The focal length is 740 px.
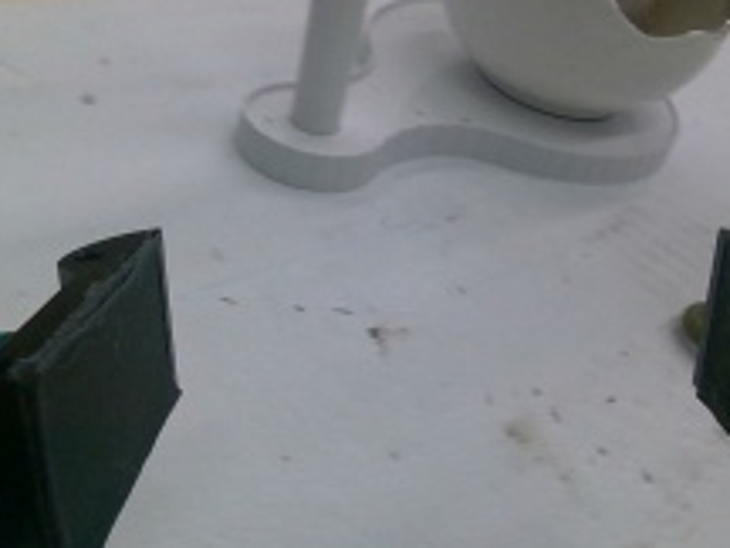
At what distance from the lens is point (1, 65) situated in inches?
11.53

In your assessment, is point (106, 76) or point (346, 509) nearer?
point (346, 509)

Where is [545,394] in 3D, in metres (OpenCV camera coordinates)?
(0.055, 0.037, 0.224)

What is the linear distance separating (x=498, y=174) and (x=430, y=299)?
9.8cm

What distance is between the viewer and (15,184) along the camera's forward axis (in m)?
0.241

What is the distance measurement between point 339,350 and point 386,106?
13.5 centimetres

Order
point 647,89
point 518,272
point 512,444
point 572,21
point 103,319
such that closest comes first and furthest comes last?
point 103,319 < point 512,444 < point 518,272 < point 572,21 < point 647,89

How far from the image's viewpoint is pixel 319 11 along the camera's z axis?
0.258 metres

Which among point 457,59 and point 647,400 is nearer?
point 647,400

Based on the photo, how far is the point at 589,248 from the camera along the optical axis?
29.2 cm

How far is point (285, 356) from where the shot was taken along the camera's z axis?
21.2 centimetres

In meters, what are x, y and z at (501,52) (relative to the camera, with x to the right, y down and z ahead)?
(0.060, -0.097, 0.321)

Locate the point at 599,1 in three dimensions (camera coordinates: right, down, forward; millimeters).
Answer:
(92, -106, 284)

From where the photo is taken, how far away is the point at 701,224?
329 mm

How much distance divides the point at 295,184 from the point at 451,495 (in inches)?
5.30

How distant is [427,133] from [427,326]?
107 mm

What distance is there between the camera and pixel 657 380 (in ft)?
0.794

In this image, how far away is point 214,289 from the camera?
0.740 feet

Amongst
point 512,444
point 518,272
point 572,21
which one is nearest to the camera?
point 512,444

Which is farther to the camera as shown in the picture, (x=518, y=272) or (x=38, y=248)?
(x=518, y=272)

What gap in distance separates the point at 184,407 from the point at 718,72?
45.9cm

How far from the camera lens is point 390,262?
256 mm

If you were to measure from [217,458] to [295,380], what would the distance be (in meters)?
0.034
